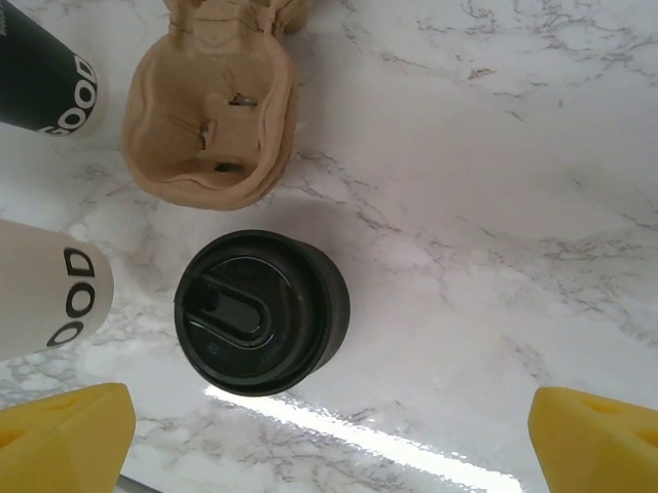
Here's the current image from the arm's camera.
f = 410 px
Which direction, right or left, must x grow across the image so that the takeout coffee located at x=41, y=77 gets a larger x than the carrier located at x=212, y=103?
Left
If you kept only the pixel columns with index below width / 2, would the carrier located at x=212, y=103 still be visible?
Yes
Would the takeout coffee located at x=41, y=77 mostly fit inside a crop of the image's right half?
No
